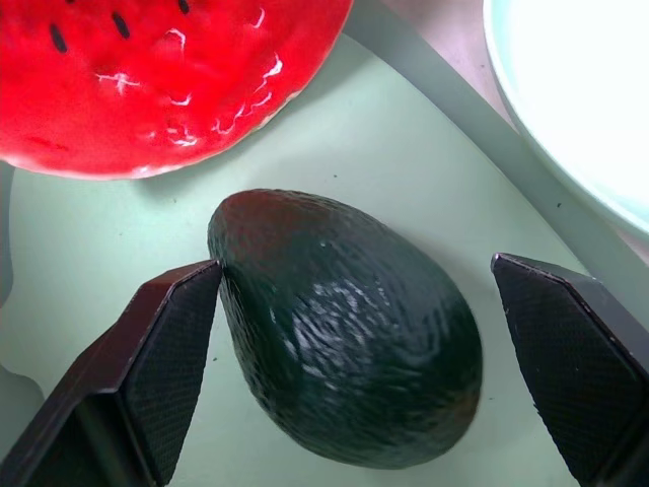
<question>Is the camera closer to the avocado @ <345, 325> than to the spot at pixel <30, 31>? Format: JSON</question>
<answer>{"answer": true}</answer>
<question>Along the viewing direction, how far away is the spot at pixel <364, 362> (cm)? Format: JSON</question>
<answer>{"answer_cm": 7.3}</answer>
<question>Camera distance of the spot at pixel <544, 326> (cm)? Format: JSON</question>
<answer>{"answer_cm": 7.9}</answer>
